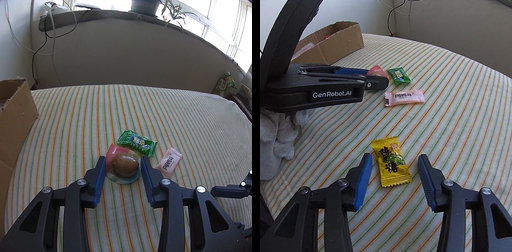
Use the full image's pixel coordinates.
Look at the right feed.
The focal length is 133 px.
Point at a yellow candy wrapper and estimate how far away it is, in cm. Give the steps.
Pixel: (391, 162)
Edge pixels: (378, 165), (403, 158)
Size in pixels = √((403 − 378)² + (165 − 158)²) = 26 px
Actual size ≈ 2.5 cm
Depth = focal length × actual size / size in pixels = 133 × 2.5 / 26 = 12.8 cm
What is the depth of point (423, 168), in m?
0.099
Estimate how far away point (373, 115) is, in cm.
15.9
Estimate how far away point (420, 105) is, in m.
0.160
